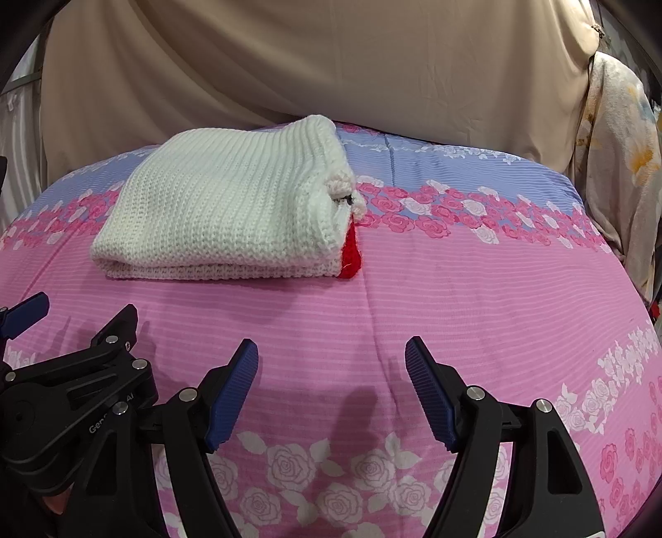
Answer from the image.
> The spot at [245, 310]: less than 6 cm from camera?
No.
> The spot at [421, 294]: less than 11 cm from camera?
No.
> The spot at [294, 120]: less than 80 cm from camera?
Yes.
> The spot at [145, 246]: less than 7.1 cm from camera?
No.
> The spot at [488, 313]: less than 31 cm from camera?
Yes.
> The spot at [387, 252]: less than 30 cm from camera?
Yes.
